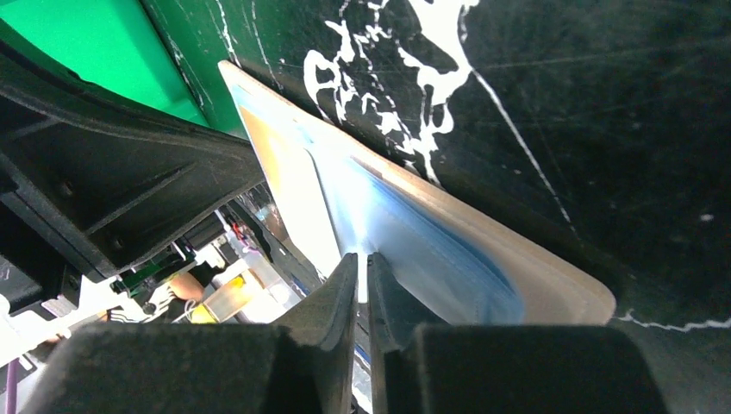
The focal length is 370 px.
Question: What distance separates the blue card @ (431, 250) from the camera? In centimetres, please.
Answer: About 10.0 cm.

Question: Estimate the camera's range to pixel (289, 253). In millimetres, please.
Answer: 351 mm, roughly.

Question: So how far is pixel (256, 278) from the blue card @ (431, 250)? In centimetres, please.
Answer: I get 89.8 cm.

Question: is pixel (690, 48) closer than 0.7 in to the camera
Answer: no

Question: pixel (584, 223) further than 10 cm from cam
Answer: no

